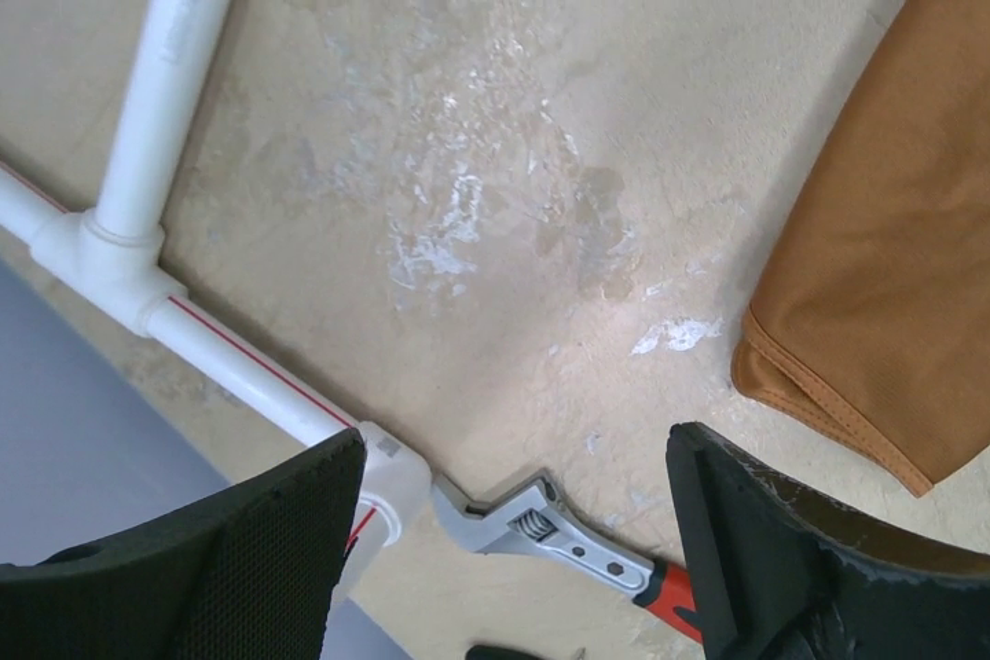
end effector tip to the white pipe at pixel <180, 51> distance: 222 millimeters
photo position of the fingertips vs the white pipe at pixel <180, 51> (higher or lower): lower
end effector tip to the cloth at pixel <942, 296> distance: 161 millimeters
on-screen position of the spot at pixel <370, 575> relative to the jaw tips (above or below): below
